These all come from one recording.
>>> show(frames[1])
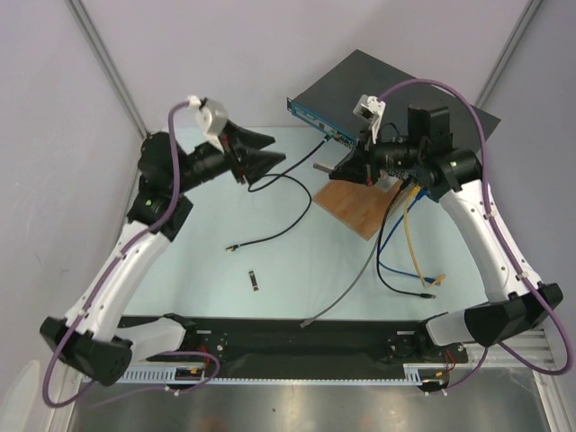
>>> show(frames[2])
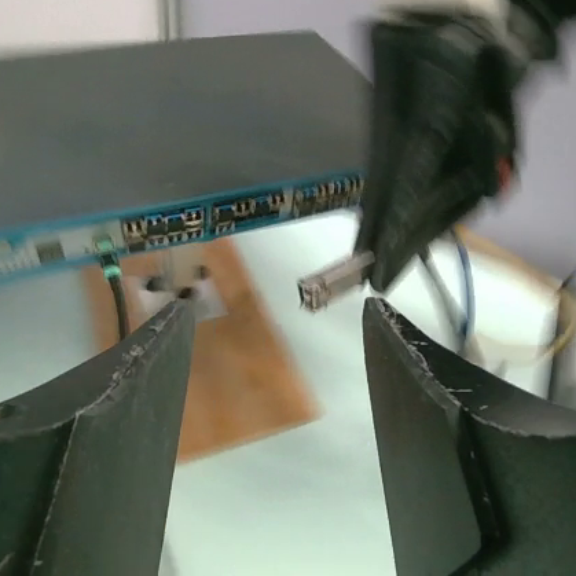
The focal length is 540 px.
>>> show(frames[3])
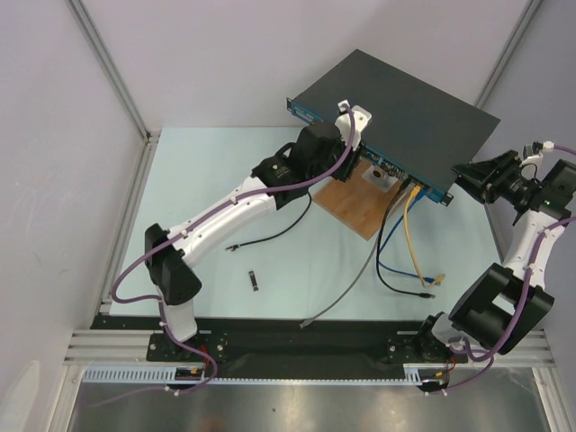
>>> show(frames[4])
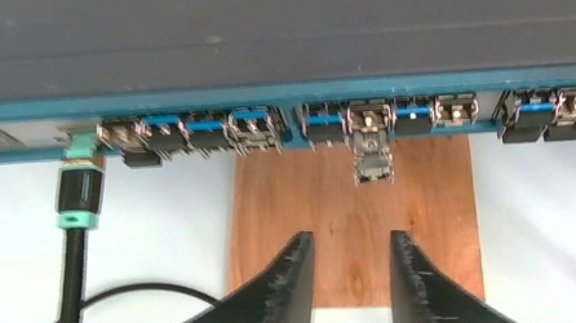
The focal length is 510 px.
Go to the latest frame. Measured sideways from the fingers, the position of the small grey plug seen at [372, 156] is 7 mm to the right.
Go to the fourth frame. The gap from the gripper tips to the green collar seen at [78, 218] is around 95 mm.
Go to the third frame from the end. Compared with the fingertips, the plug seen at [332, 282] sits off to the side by 24 mm to the right.
